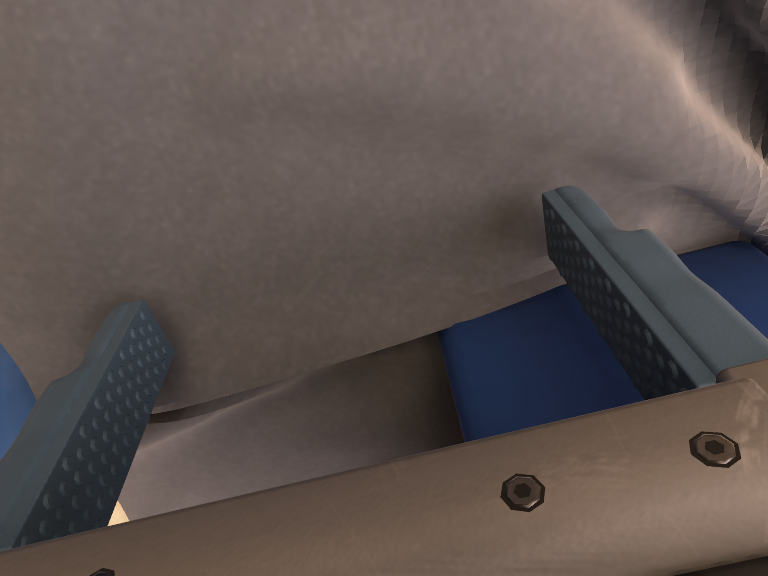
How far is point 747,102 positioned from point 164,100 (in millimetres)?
150

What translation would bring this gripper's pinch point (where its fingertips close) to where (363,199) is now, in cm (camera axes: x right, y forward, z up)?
(0.5, 0.1, 2.2)

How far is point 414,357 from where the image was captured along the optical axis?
185 millimetres

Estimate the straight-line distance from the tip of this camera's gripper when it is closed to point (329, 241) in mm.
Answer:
14

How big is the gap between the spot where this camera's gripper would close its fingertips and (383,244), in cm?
1.7

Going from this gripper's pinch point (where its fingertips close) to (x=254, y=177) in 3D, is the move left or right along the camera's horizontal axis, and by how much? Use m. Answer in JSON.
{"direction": "left", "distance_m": 0.025}

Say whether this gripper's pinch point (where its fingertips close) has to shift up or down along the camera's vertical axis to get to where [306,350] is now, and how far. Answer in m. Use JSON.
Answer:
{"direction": "down", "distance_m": 0.022}

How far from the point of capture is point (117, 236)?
151mm

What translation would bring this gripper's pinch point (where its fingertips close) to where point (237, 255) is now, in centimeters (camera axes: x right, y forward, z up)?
(-3.3, 0.7, 0.6)

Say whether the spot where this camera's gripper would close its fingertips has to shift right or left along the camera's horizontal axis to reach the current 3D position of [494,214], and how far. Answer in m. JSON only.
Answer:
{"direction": "right", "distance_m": 0.042}

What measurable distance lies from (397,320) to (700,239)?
0.10 metres

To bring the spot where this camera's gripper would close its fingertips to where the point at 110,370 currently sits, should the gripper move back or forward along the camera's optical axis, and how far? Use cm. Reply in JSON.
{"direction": "back", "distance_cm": 2.5}

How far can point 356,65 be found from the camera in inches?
5.07

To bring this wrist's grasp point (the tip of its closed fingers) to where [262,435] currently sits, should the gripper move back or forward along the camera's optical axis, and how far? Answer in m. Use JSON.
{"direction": "forward", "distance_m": 0.048}

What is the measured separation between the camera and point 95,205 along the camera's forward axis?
0.14 m

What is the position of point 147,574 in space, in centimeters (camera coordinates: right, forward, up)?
(-2.7, 6.4, -3.3)

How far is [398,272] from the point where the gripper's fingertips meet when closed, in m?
0.02

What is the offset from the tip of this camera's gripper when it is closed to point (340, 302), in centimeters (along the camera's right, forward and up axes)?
(-0.3, 1.7, -0.8)

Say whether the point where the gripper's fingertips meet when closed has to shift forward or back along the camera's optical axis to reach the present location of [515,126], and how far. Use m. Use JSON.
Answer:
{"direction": "back", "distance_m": 0.018}
